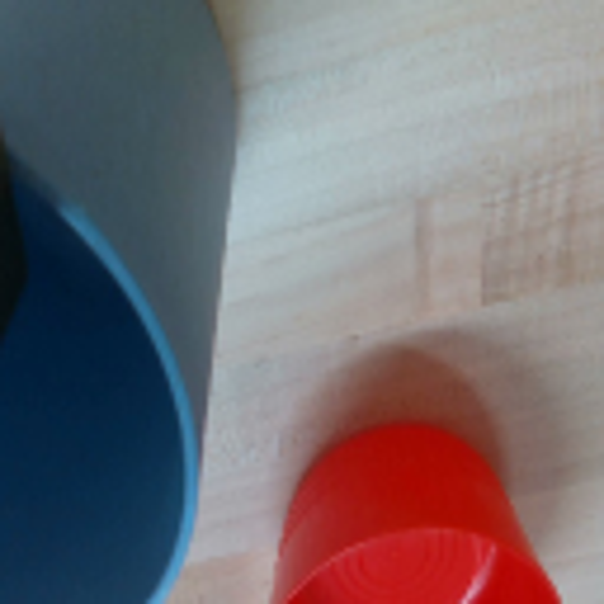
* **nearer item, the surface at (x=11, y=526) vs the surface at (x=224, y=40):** surface at (x=11, y=526)
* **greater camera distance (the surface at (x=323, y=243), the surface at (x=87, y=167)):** surface at (x=323, y=243)
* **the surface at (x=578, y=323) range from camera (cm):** 21
